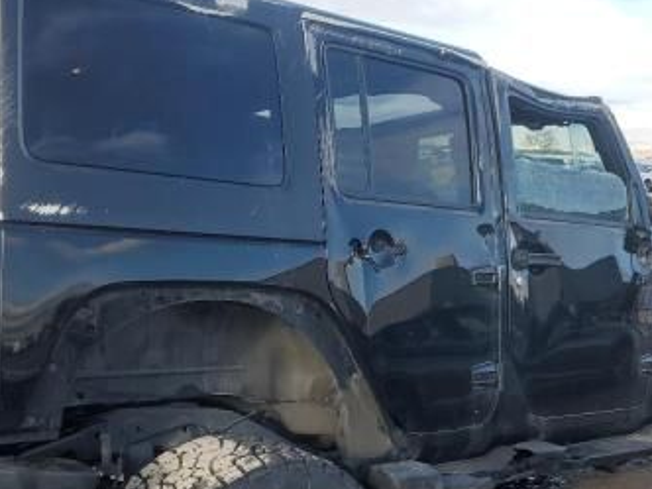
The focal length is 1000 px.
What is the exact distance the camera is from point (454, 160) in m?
3.66

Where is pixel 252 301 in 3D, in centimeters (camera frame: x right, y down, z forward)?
(-21, 16, 287)

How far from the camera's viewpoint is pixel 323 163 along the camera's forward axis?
316cm

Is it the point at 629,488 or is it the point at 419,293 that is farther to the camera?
the point at 629,488

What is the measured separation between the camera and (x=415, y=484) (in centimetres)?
311

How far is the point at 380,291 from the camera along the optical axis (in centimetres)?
319

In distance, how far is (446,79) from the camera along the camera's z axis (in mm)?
3706

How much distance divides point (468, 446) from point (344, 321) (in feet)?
2.67

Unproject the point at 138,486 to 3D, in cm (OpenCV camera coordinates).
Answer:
(-50, 64, 259)

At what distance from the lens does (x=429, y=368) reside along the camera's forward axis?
132 inches

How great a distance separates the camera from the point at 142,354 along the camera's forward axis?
287cm

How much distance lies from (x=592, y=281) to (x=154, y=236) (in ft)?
6.63

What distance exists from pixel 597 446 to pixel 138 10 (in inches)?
96.7

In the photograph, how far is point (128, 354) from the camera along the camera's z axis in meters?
2.84

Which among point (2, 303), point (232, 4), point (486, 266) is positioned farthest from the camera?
point (486, 266)

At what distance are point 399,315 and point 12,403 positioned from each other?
4.29ft

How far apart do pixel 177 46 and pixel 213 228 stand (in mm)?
534

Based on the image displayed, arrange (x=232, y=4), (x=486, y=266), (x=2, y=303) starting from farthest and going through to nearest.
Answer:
1. (x=486, y=266)
2. (x=232, y=4)
3. (x=2, y=303)

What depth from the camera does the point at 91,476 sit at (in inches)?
97.0

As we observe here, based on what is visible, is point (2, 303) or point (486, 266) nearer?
point (2, 303)

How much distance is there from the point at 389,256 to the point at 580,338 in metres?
1.11

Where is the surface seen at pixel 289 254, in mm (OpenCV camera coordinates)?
(-108, 30, 2963)
